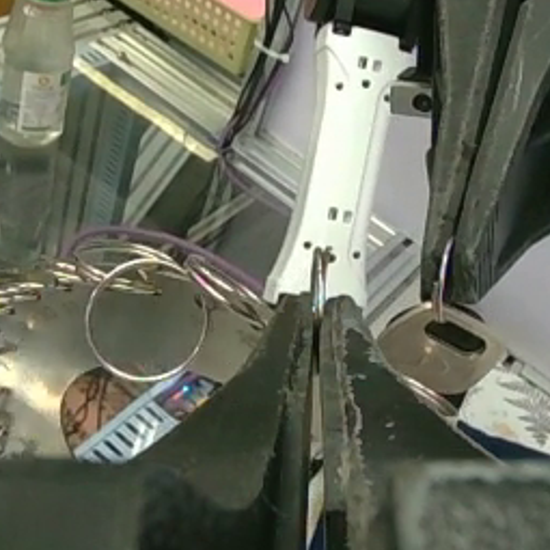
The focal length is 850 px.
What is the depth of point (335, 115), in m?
0.56
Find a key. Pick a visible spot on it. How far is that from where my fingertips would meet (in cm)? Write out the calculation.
Where the fingertips would meet: pixel (320, 307), depth ≈ 14.9 cm
Key: pixel (454, 352), depth ≈ 16.8 cm
Ahead = object depth − fingertip depth = 16.8 − 14.9 = 1.9 cm
Right of the fingertips ≈ 2.6 cm
Down from the fingertips ≈ 1.1 cm
Straight-line distance = √(ahead² + right² + down²) = √(1.9² + 2.6² + 1.1²) = 3.4 cm
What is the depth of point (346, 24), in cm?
56.5
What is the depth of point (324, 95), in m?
0.57
